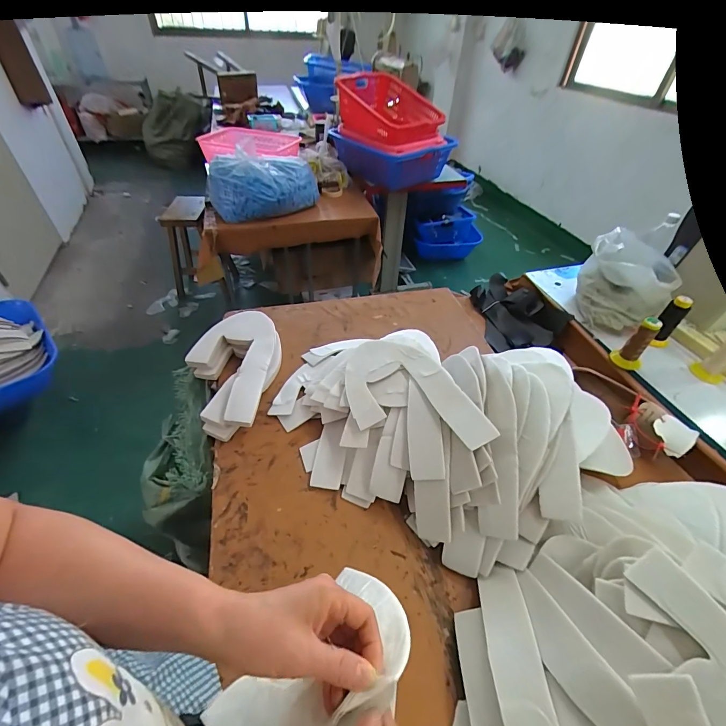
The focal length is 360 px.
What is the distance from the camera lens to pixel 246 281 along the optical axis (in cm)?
212.8

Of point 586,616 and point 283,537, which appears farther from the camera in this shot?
point 283,537

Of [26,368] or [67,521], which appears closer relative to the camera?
[67,521]

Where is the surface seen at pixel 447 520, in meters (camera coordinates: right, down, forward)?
(0.132, 0.246, 0.566)

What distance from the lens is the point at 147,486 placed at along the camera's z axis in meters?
0.729

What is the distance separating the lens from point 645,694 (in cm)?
35.8

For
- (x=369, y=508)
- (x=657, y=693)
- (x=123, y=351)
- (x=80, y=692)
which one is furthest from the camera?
(x=123, y=351)

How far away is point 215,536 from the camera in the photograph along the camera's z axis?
59.1 centimetres

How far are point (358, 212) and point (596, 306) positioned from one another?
88.3 cm

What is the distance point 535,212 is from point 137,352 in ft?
8.568

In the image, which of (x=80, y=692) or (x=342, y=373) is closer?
(x=80, y=692)

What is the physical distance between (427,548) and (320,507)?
19.2cm

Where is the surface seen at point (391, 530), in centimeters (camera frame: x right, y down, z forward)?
(4.8, 28.4, 61.1)

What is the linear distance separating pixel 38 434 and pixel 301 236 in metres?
1.285

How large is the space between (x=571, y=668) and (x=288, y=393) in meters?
0.621

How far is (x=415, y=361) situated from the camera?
0.705 meters

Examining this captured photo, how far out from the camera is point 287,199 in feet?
4.078

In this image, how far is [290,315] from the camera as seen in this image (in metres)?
1.012

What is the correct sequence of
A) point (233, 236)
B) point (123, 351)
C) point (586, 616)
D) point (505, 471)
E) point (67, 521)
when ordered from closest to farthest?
point (67, 521)
point (586, 616)
point (505, 471)
point (233, 236)
point (123, 351)

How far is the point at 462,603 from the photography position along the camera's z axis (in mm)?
538

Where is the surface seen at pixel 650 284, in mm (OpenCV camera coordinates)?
(640, -175, 804)

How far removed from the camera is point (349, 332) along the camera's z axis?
950 millimetres

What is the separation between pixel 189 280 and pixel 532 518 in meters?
1.987
